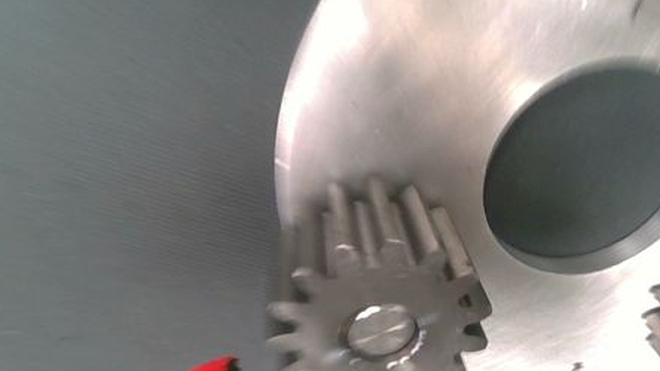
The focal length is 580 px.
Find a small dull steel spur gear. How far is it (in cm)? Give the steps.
Pixel: (382, 304)
Opposite edges: (279, 332), (466, 251)
Apparent size = sqrt((466 - 279)^2 + (332 - 251)^2) = 204 px
Physical size: about 3.8 cm
Distance = focal length * physical size / apparent size = 580 * 3.8 / 204 = 10.8 cm
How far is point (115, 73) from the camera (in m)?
0.114
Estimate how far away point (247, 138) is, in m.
0.124
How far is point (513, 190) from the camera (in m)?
0.136
